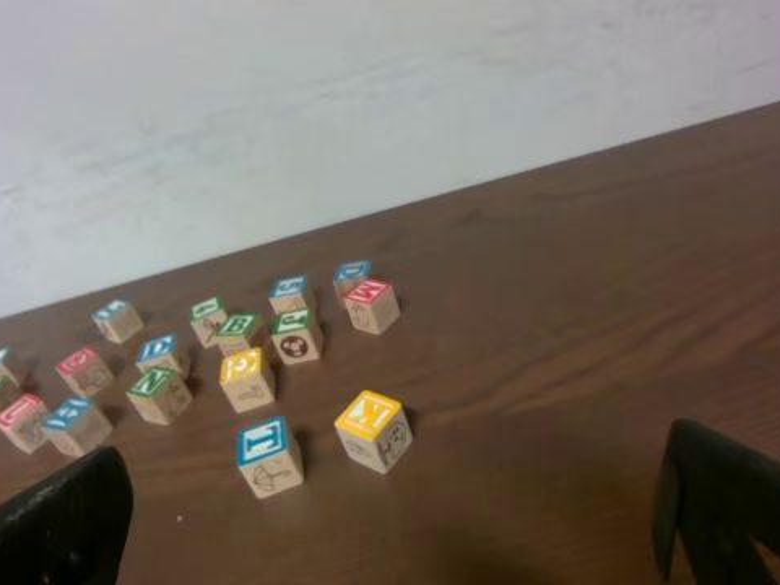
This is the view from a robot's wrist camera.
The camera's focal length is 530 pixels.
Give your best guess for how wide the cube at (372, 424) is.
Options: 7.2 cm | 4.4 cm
4.4 cm
